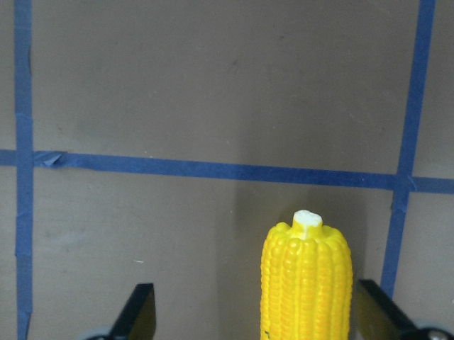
The lateral shift required before the jaws line up with the corn is 1.1 in right.
In the gripper frame, the vertical correction needed to align with the corn is 0.4 in up.
